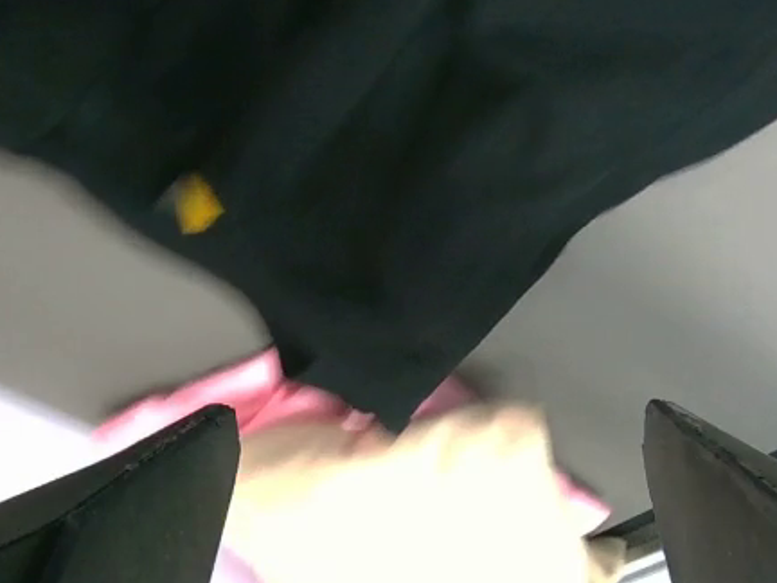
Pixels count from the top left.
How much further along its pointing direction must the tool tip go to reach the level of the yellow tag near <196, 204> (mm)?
Roughly 101 millimetres.

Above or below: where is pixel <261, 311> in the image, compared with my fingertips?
Above.

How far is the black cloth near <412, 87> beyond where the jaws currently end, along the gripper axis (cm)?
Roughly 11 centimetres.

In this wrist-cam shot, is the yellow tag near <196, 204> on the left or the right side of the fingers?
Left.

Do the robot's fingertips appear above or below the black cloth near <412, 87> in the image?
Below.

